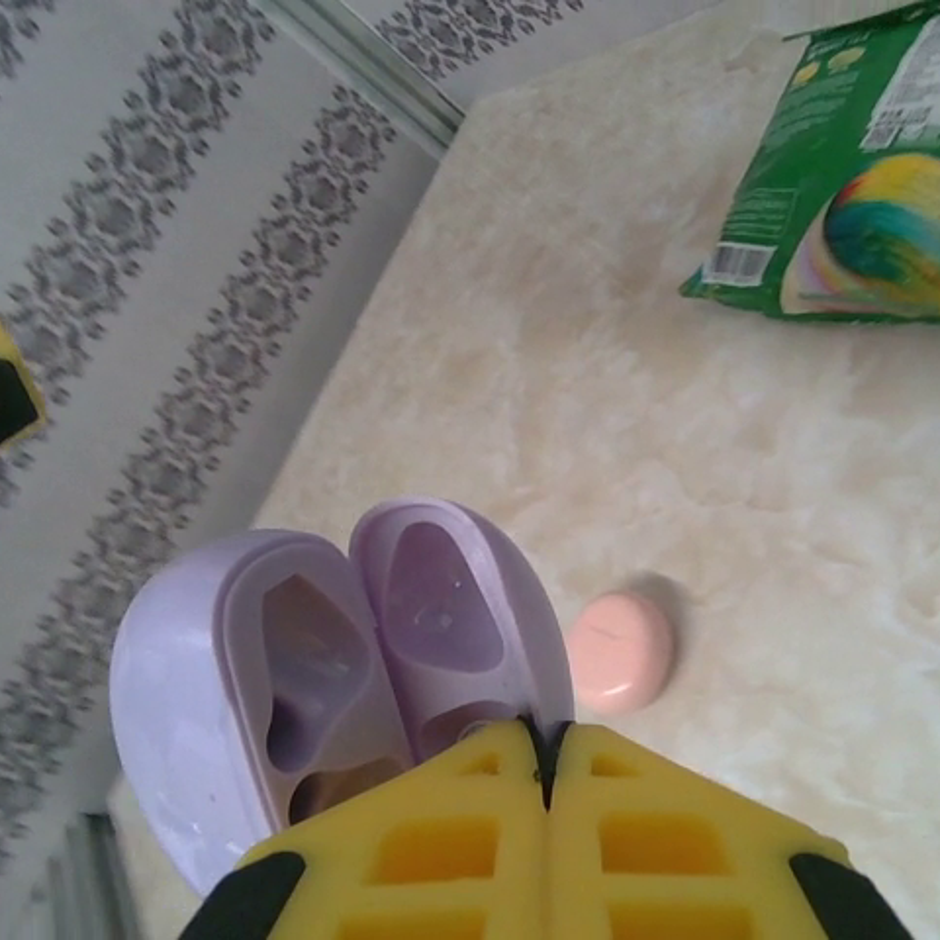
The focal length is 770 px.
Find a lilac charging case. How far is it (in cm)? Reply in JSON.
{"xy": [286, 670], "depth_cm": 8.6}
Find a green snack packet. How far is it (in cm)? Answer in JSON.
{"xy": [913, 108], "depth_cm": 29.3}
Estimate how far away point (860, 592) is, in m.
0.259
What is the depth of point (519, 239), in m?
0.541
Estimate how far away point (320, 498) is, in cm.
60.1
